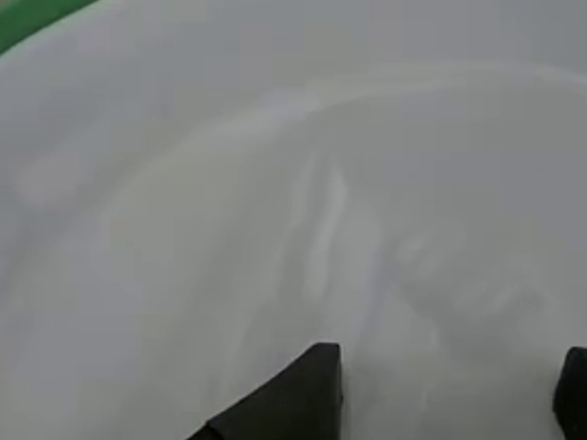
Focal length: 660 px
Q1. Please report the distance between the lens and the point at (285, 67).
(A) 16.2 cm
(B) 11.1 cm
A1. (A)

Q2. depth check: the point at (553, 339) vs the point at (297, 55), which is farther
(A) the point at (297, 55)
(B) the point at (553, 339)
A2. (A)

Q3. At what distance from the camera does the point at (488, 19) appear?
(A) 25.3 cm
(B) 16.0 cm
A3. (B)

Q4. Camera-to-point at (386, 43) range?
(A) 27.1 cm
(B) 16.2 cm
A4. (B)

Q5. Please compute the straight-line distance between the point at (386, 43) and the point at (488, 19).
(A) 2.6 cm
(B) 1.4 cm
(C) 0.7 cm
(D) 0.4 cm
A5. (A)

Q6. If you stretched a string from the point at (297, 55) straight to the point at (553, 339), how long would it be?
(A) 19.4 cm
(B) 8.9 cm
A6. (B)

